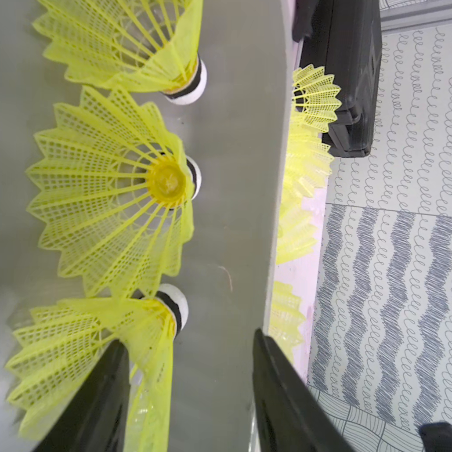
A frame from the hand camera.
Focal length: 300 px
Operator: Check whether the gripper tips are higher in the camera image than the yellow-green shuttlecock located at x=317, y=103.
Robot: No.
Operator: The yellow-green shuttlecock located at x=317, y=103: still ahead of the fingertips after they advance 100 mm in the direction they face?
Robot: yes
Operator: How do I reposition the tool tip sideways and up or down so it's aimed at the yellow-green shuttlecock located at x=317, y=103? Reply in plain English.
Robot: 109 mm to the right and 34 mm up in the gripper's own frame.
